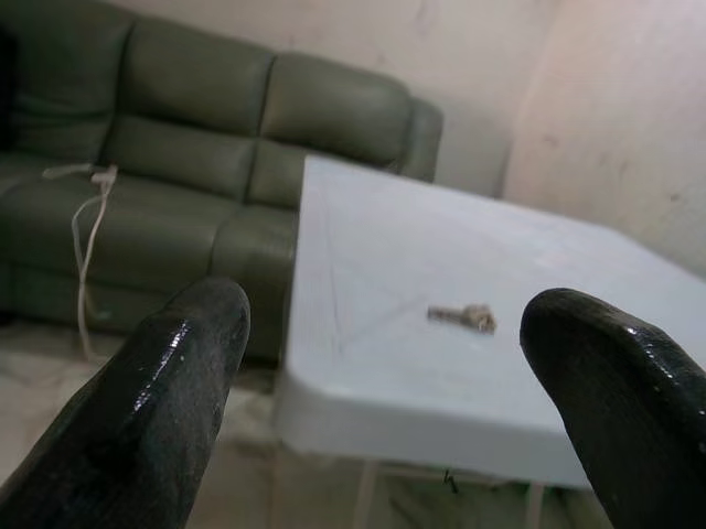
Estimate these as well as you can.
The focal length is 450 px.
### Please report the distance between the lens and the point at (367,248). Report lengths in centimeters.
Measured from the camera, the point at (367,248) is 50.3 cm away.

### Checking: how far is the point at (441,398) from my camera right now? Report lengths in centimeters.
The depth of the point at (441,398) is 27.1 cm.

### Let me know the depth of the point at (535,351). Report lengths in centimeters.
The z-distance from the camera to the point at (535,351) is 9.8 cm.

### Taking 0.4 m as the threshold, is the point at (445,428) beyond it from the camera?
No

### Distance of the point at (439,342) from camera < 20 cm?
No

